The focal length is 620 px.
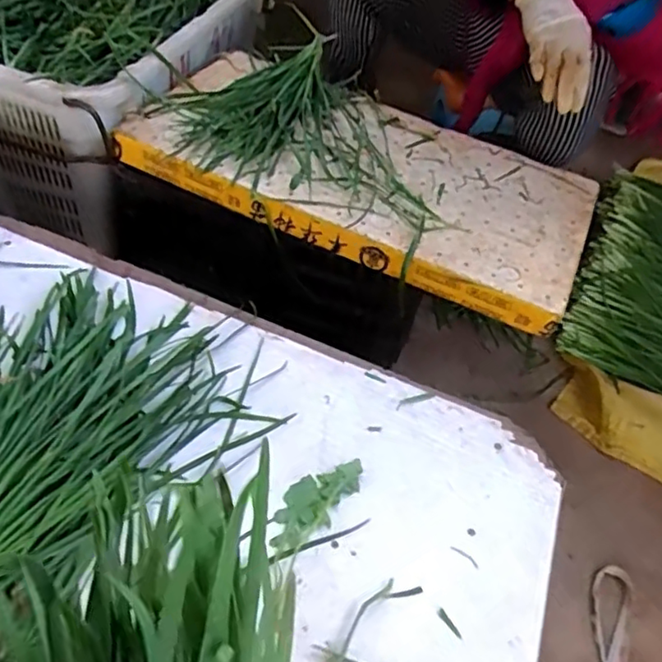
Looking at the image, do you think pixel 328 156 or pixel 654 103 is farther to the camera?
pixel 654 103

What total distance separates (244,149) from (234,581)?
0.702m

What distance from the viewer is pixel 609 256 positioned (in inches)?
44.44

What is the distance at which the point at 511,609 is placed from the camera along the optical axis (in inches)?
20.14

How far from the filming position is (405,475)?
58.0 cm

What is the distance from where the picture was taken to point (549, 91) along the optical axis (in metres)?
0.820

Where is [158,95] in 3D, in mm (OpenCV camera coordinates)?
(-249, -341, 903)

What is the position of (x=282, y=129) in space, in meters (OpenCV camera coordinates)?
(-0.067, -0.282, 0.871)

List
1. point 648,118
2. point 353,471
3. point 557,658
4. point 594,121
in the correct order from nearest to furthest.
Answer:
point 353,471, point 557,658, point 594,121, point 648,118

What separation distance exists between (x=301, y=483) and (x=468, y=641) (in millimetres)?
185

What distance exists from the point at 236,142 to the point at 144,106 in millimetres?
142

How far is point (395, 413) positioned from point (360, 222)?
273 millimetres

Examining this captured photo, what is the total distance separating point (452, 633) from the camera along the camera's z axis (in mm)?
494

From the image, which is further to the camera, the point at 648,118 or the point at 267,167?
the point at 648,118

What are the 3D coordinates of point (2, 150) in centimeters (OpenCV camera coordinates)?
(-44.9, -24.7, 85.4)

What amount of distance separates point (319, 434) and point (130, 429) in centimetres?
17.2

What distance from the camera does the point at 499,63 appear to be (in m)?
0.981

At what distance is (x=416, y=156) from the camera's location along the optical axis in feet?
2.981

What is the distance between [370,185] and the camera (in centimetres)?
84.8

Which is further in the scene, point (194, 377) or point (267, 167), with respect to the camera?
point (267, 167)

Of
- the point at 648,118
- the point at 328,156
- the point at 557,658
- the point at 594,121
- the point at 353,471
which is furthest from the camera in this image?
the point at 648,118

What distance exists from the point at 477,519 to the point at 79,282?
462 mm

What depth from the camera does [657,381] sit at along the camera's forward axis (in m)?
1.036
